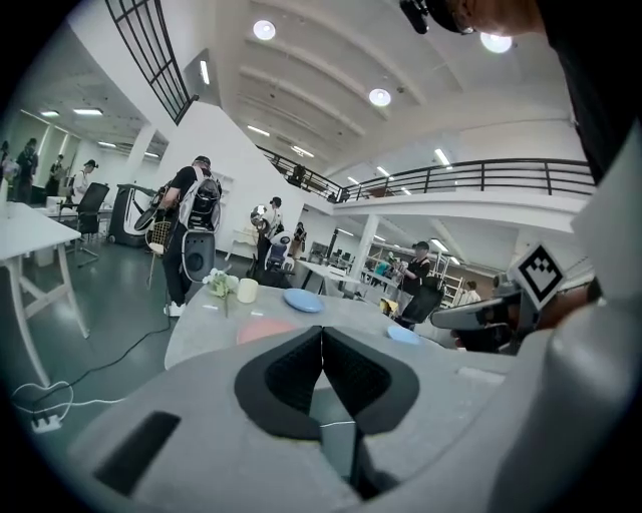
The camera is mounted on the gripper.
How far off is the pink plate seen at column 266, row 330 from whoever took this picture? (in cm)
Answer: 50.9cm
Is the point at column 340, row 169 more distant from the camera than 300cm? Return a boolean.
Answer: True
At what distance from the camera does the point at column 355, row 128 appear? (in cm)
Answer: 503.2cm
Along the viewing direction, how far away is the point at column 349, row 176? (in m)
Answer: 7.915m
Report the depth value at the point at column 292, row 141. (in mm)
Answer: 6795mm
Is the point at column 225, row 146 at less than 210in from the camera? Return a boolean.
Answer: True
